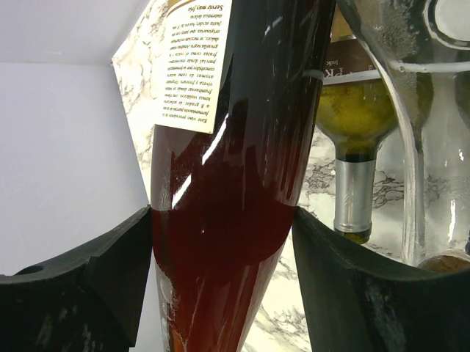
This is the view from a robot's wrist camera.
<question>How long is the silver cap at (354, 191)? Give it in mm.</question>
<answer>approx. 54 mm</answer>
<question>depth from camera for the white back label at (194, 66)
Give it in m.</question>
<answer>approx. 0.103 m</answer>
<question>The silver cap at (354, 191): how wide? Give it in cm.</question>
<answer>approx. 2.6 cm</answer>
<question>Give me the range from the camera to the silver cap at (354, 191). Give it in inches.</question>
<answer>approx. 8.5 in</answer>
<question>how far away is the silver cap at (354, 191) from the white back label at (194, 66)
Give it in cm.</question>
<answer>approx. 16.0 cm</answer>
